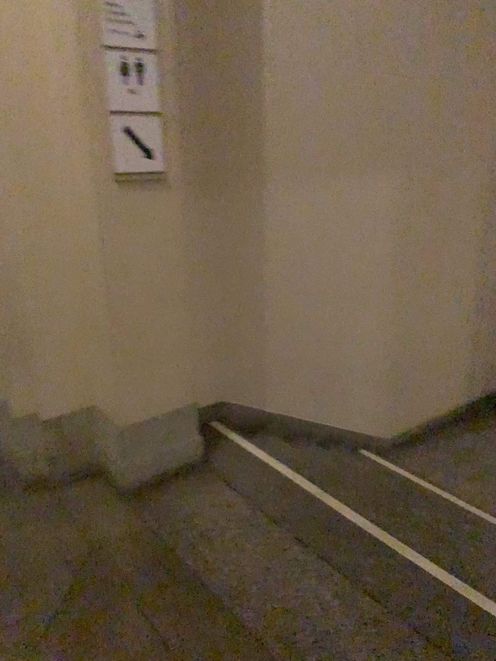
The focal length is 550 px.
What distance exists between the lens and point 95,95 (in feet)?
6.58

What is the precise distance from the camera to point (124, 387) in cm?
237

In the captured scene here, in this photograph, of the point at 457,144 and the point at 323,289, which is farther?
the point at 457,144

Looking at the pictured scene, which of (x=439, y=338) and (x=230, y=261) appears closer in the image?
(x=230, y=261)

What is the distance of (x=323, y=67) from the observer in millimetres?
3068

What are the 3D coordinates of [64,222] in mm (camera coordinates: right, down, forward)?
(-763, -441, 2293)

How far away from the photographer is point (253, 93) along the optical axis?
2.84m

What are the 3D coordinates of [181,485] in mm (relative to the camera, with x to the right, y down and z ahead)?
(-313, 720, 2543)

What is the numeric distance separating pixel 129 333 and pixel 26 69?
42.6 inches

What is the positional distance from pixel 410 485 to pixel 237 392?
117 cm

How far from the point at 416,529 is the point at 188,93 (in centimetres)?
221

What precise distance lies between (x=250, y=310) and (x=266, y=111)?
1.07 m

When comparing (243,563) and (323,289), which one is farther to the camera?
(323,289)

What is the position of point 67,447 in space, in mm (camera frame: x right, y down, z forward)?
(-840, 546, 2559)

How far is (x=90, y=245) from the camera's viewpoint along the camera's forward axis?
2.27 metres

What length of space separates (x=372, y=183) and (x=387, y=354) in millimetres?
1245

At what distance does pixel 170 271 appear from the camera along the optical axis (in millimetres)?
2367

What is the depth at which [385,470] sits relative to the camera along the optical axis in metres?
3.46

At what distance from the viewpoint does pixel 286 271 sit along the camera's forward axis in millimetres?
3273

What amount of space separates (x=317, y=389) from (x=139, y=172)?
202 cm

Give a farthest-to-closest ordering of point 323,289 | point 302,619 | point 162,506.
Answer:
1. point 323,289
2. point 162,506
3. point 302,619

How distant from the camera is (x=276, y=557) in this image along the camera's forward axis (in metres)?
2.09

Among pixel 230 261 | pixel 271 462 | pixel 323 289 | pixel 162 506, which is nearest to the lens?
pixel 162 506
